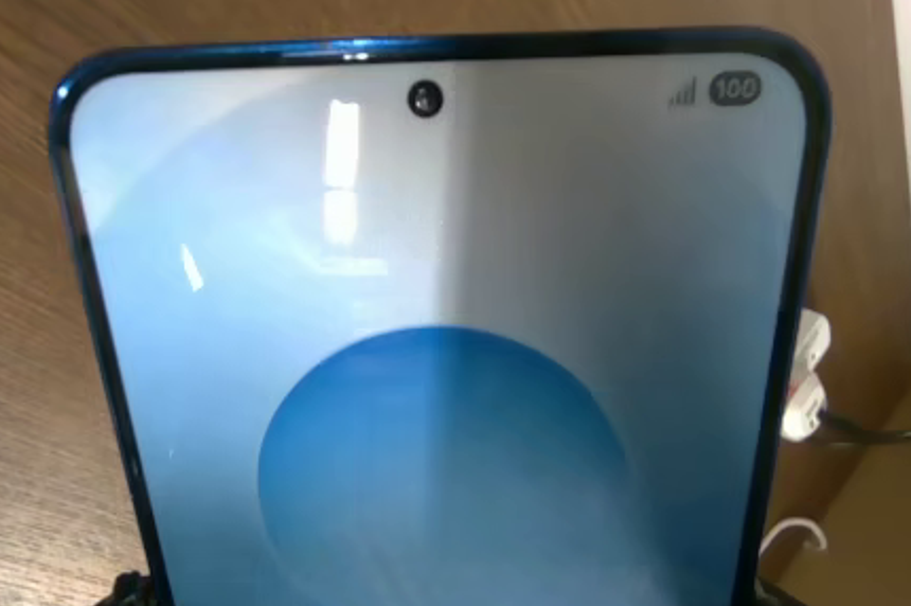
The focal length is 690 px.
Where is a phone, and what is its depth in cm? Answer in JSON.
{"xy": [443, 242], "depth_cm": 7.3}
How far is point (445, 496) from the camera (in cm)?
8.3
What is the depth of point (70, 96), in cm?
7.0
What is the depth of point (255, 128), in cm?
6.9
